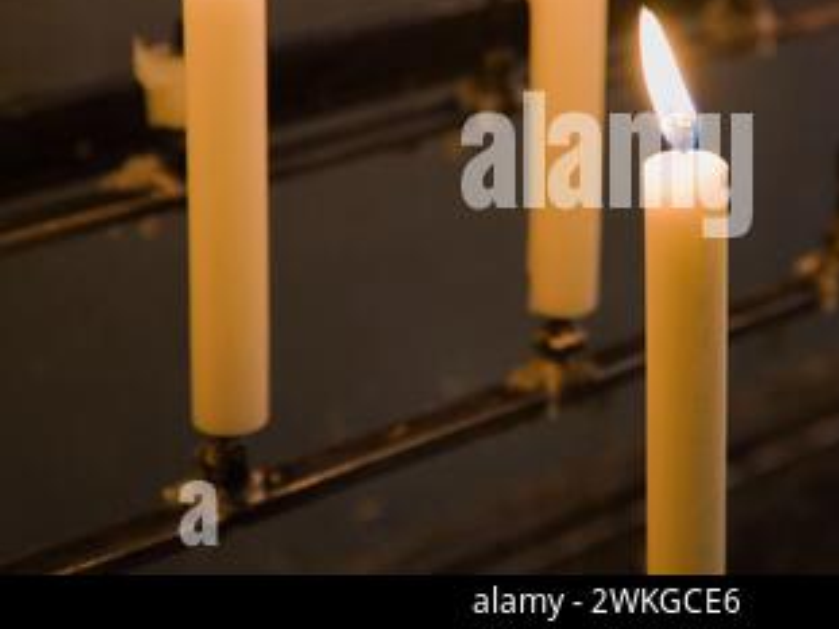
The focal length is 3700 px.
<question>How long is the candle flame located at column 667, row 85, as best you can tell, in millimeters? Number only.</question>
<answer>37</answer>
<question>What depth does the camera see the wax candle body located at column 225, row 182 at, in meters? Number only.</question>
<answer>0.956</answer>
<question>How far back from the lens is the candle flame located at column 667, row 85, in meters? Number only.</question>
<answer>0.925</answer>
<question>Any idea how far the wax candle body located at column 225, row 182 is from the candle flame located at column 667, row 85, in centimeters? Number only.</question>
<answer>12.0</answer>
